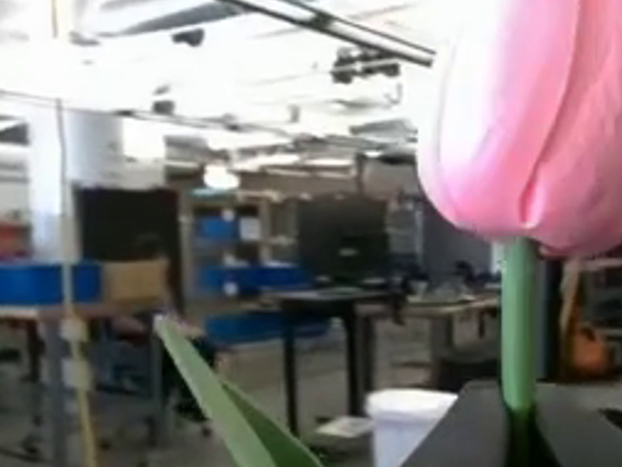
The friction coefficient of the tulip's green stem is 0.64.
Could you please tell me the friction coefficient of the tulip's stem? The friction coefficient of the tulip's stem is 0.64.
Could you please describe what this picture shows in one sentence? A pink tulip with a green stem stands close to the camera, with a blurry workshop-like room of tables, blue bins and dark screens behind it.
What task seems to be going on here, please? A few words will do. Possibly gripping a tulip's stem.
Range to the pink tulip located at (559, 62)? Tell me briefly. The camera is 0.09 m from the pink tulip located at (559, 62).
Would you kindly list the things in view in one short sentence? In view are a pink tulip, a green leaf, dark gripper-like parts, a white bucket-like container, tables, blue bins and dark screens.
